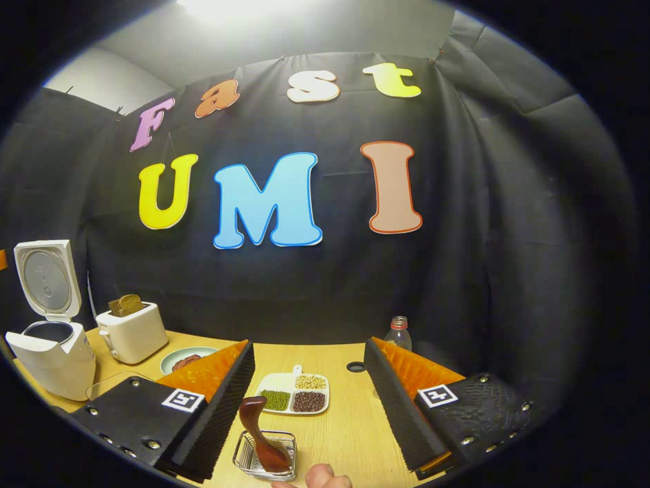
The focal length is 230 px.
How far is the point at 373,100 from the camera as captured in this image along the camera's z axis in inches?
23.44

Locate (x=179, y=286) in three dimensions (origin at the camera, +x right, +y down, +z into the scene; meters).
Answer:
(-0.507, 0.169, 0.646)

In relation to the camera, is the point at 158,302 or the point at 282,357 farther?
the point at 158,302

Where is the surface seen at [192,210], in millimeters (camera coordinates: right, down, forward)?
(-439, -132, 643)

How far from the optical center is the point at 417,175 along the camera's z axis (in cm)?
58.1

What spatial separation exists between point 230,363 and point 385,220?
55.0cm

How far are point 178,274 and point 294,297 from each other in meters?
0.426

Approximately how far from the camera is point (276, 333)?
628 millimetres

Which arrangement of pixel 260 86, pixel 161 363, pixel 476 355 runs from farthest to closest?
pixel 260 86
pixel 476 355
pixel 161 363

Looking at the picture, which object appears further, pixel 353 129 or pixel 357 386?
pixel 353 129

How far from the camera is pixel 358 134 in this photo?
595mm

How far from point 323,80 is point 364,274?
792 mm

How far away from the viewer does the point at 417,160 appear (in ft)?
1.904

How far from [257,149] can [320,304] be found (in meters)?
0.574

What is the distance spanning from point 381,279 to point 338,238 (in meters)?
0.180

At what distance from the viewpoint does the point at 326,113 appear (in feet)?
1.992

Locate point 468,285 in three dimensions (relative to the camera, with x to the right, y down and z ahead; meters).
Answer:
(0.433, 0.135, 0.556)

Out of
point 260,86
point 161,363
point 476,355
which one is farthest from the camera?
point 260,86

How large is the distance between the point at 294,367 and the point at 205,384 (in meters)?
0.501

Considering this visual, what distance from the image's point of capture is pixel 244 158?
0.628m

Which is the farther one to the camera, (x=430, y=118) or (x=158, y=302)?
(x=158, y=302)

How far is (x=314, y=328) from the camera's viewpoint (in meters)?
0.621

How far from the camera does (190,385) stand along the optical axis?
7.1 cm
